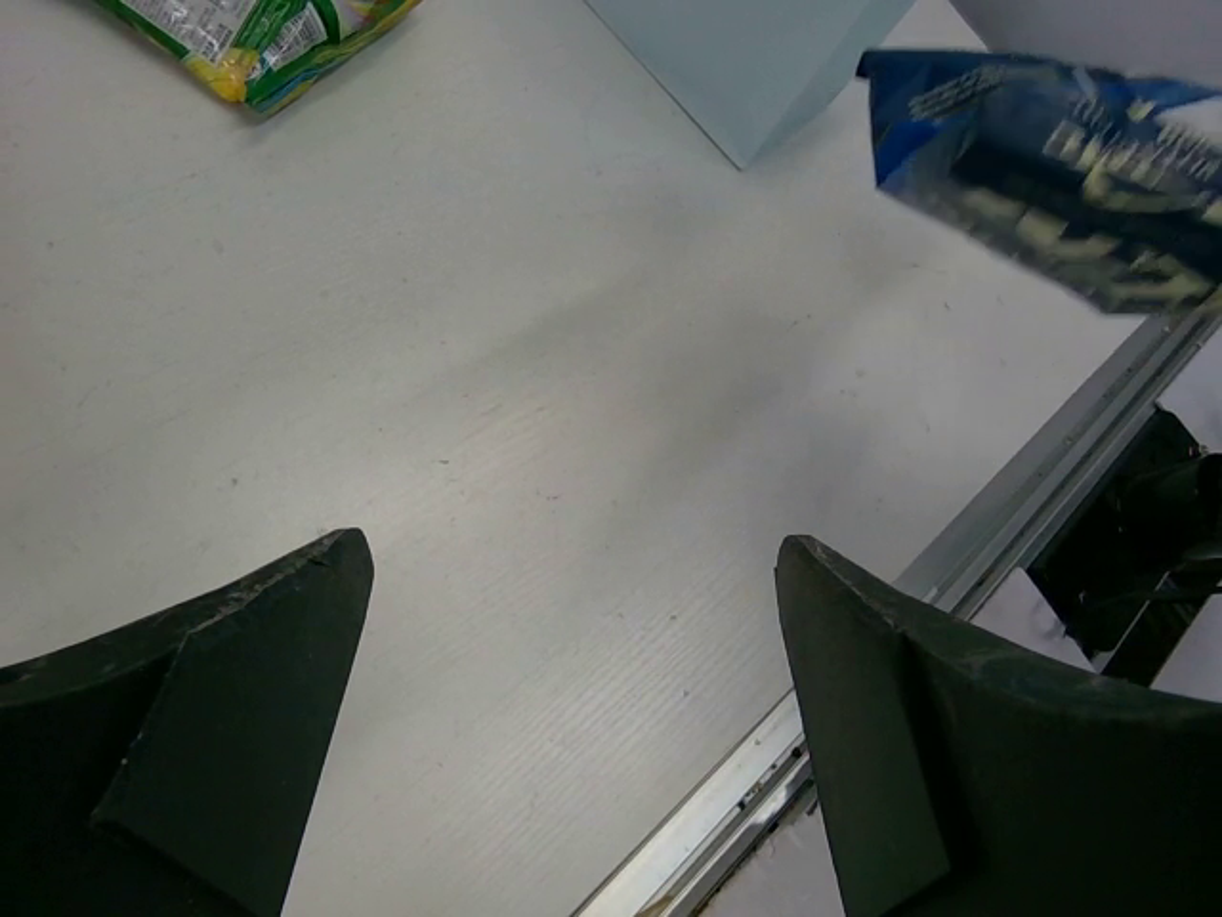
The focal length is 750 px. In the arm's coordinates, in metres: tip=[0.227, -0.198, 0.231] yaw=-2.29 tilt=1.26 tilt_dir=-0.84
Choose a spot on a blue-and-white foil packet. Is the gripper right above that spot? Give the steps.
Blue-and-white foil packet: at (1083, 170)
Where the gripper would land: (428, 657)
Offset right in the picture ≈ 0.153 m
Offset up in the picture ≈ 0.124 m
Picture right, in the arm's axes = (cos(yaw), sin(yaw)) = (cos(-2.29), sin(-2.29)) = (-0.659, -0.752)
Picture up, in the arm's axes = (-sin(yaw), cos(yaw)) = (0.752, -0.659)
Move = offset right · picture right + offset up · picture up = 0.153 · (-0.659, -0.752) + 0.124 · (0.752, -0.659) = (-0.008, -0.197) m
Target = tip + move = (0.227, -0.198) + (-0.008, -0.197) = (0.219, -0.395) m
Length of the move = √((-0.008)² + (-0.197)²) = 0.197 m
Lined up (within 0.02 m)? 0.197 ≥ 0.02, so no
